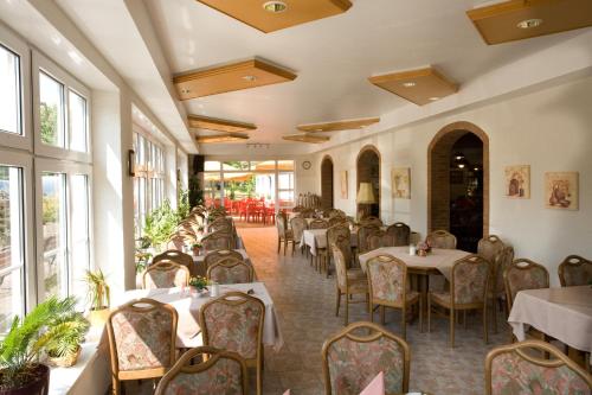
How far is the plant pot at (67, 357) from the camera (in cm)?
291.6
